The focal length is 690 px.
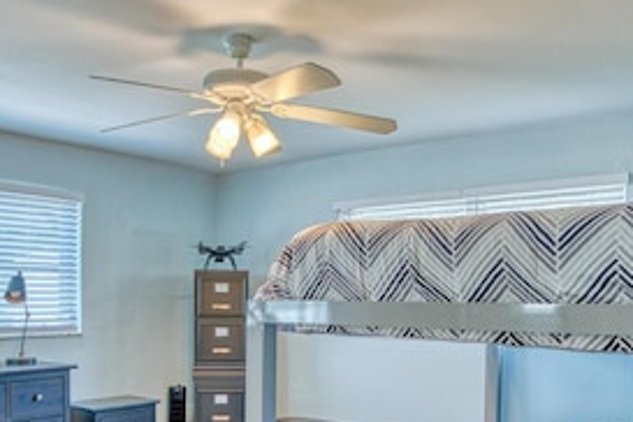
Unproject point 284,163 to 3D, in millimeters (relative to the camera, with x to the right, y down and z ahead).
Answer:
(-259, -343, 5509)

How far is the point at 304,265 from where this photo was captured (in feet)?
7.63

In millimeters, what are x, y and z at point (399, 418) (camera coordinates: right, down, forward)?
(588, 1469, 4721)

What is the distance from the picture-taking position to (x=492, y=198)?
451 centimetres

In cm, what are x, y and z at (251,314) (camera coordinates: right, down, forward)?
(-24, 38, 246)

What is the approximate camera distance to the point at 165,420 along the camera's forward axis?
5219 mm

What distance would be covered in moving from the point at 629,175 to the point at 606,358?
3.40 ft

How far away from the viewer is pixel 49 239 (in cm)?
472

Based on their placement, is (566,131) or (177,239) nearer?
(566,131)

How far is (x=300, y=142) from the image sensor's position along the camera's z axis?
4757mm

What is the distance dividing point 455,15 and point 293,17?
586 mm

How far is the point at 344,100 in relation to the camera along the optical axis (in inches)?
148

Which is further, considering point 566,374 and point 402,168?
point 402,168

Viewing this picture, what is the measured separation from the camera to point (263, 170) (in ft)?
18.5

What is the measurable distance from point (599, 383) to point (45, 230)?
3.67m

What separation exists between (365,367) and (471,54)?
2.62 metres

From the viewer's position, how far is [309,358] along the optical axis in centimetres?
525

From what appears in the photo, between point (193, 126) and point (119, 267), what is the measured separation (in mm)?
1507

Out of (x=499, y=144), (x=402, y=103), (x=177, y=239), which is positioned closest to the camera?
(x=402, y=103)

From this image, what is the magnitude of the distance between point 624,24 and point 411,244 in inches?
52.8

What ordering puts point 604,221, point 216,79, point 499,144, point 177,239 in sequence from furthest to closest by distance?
point 177,239 → point 499,144 → point 216,79 → point 604,221

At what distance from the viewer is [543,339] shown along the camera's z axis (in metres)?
1.89
